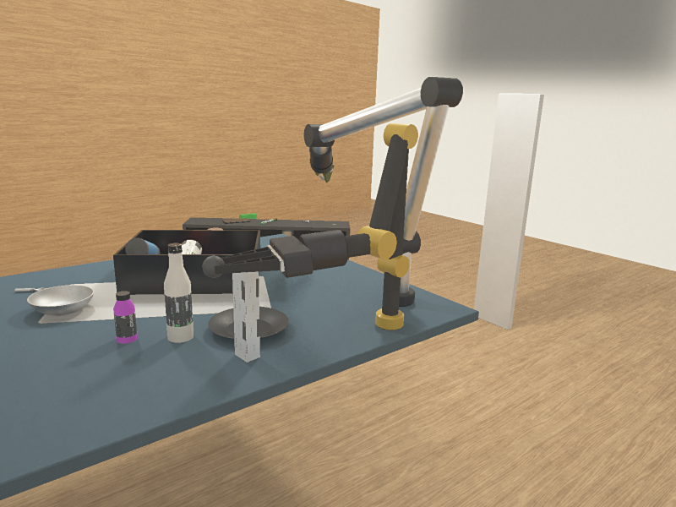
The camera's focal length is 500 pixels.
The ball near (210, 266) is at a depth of 0.9m.
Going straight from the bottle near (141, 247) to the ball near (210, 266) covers 0.7m.
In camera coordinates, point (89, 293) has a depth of 1.4m.
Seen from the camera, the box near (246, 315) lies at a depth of 1.1m.
